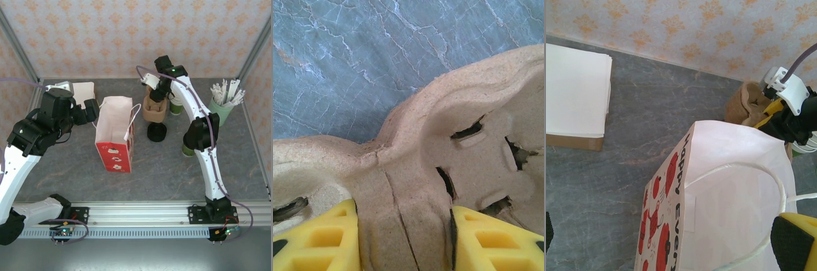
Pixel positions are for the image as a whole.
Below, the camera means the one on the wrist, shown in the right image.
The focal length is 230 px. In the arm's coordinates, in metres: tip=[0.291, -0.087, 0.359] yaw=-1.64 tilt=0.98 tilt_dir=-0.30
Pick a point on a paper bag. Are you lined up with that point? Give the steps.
Paper bag: pixel (737, 191)
Where the gripper would land if lowered straight down: (600, 250)
Offset right in the picture ≈ 0.172 m
Offset up in the picture ≈ 0.072 m
Picture right, in the arm's axes = (cos(yaw), sin(yaw)) = (cos(-1.64), sin(-1.64)) = (-0.069, -0.998)
Picture up, in the arm's axes = (-sin(yaw), cos(yaw)) = (0.998, -0.069)
Move = offset right × picture right + offset up × picture up = 0.172 × (-0.069, -0.998) + 0.072 × (0.998, -0.069) = (0.060, -0.177) m
Target = tip + move = (0.291, -0.087) + (0.060, -0.177) = (0.351, -0.264) m
Distance to move = √(0.060² + (-0.177)²) = 0.187 m
Lined up (within 0.02 m)? 0.187 ≥ 0.02, so no
